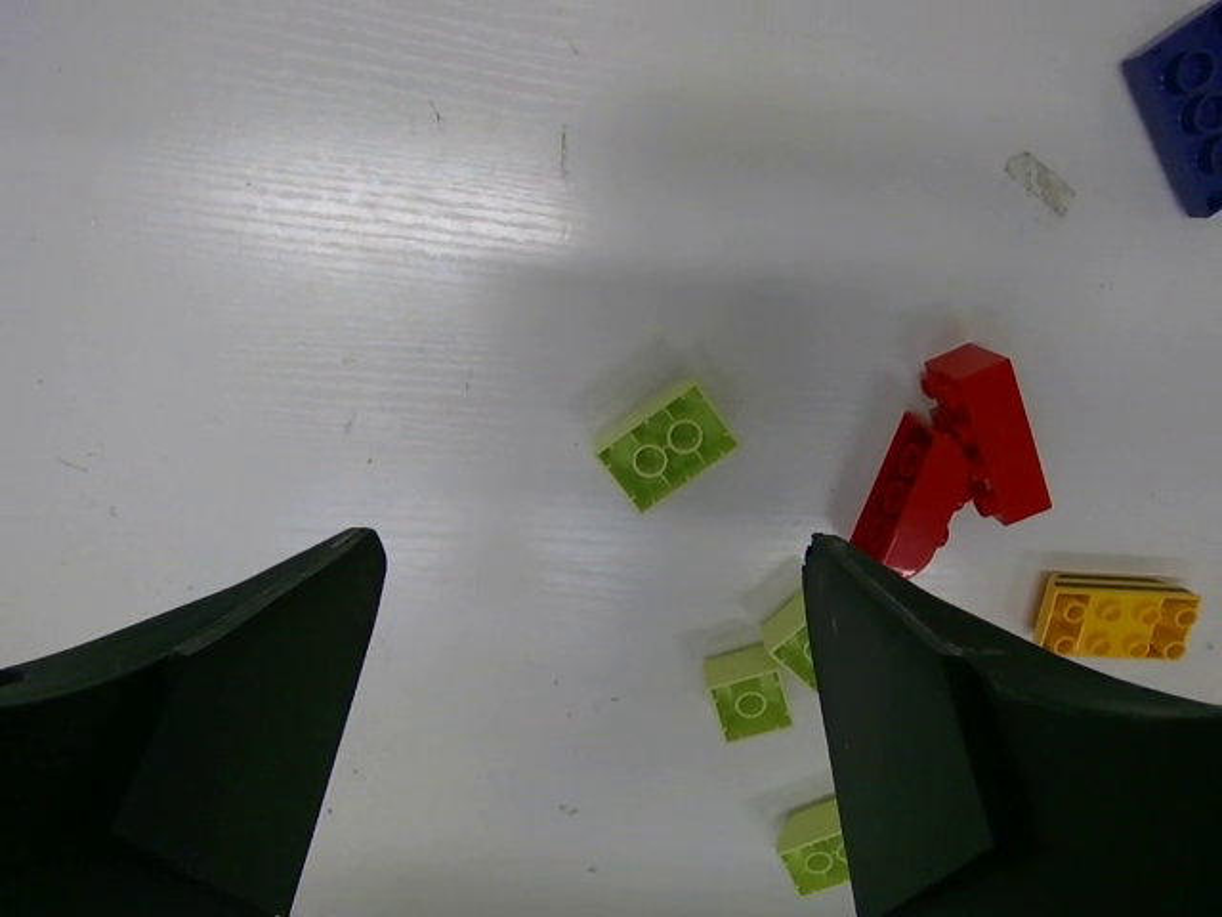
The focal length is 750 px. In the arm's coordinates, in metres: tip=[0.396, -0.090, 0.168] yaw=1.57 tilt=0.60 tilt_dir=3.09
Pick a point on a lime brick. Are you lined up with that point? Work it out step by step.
Lime brick: at (665, 444)
Spot straight below the gripper: (583, 397)
Error right in the picture ≈ 0.031 m
Error up in the picture ≈ -0.014 m
Picture right, in the arm's axes = (cos(yaw), sin(yaw)) = (cos(1.57), sin(1.57)) = (0.001, 1.000)
Picture up, in the arm's axes = (-sin(yaw), cos(yaw)) = (-1.000, 0.001)
Move = error right * picture right + error up * picture up = 0.031 * (0.001, 1.000) + (-0.014) * (-1.000, 0.001) = (0.014, 0.031) m
Target = tip + move = (0.396, -0.090) + (0.014, 0.031) = (0.410, -0.059) m
Length of the move = sqrt(0.014^2 + 0.031^2) = 0.034 m
Lined up (within 0.02 m)? 0.034 >= 0.02, so no
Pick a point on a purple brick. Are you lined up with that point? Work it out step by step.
Purple brick: at (1188, 96)
Spot straight below the gripper: (583, 397)
Error right in the picture ≈ 0.210 m
Error up in the picture ≈ 0.109 m
Picture right, in the arm's axes = (cos(yaw), sin(yaw)) = (cos(1.57), sin(1.57)) = (0.001, 1.000)
Picture up, in the arm's axes = (-sin(yaw), cos(yaw)) = (-1.000, 0.001)
Move = error right * picture right + error up * picture up = 0.210 * (0.001, 1.000) + 0.109 * (-1.000, 0.001) = (-0.109, 0.210) m
Target = tip + move = (0.396, -0.090) + (-0.109, 0.210) = (0.287, 0.120) m
Length of the move = sqrt((-0.109)^2 + 0.210^2) = 0.237 m
Lined up (within 0.02 m)? 0.237 >= 0.02, so no
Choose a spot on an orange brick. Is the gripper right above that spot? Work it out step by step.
Orange brick: at (1117, 616)
Spot straight below the gripper: (583, 397)
Error right in the picture ≈ 0.222 m
Error up in the picture ≈ -0.088 m
Picture right, in the arm's axes = (cos(yaw), sin(yaw)) = (cos(1.57), sin(1.57)) = (0.001, 1.000)
Picture up, in the arm's axes = (-sin(yaw), cos(yaw)) = (-1.000, 0.001)
Move = error right * picture right + error up * picture up = 0.222 * (0.001, 1.000) + (-0.088) * (-1.000, 0.001) = (0.088, 0.222) m
Target = tip + move = (0.396, -0.090) + (0.088, 0.222) = (0.484, 0.132) m
Length of the move = sqrt(0.088^2 + 0.222^2) = 0.239 m
Lined up (within 0.02 m)? 0.239 >= 0.02, so no
